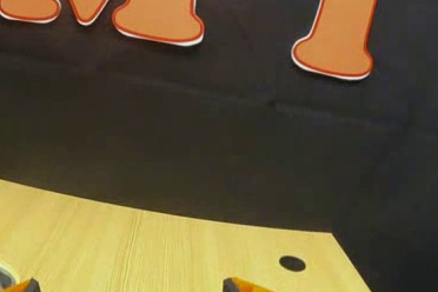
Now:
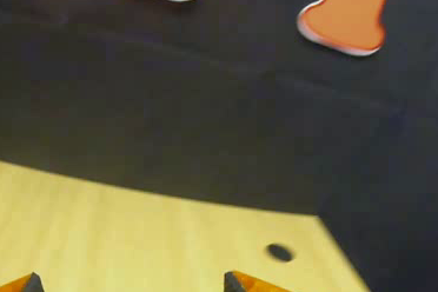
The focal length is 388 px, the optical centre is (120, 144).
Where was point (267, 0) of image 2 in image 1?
[262, 38]
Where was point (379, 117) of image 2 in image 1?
[376, 135]
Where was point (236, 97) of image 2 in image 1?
[242, 126]
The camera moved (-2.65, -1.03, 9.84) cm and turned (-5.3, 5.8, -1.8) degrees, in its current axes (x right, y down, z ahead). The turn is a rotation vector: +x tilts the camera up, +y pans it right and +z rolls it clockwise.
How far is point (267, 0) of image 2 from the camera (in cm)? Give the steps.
In image 1: (262, 38)
Lens distortion: too large to triangulate
Estimated depth ≈ 46.7 cm
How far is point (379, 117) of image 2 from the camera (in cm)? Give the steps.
In image 1: (376, 135)
Lens distortion: too large to triangulate
Estimated depth ≈ 54.9 cm
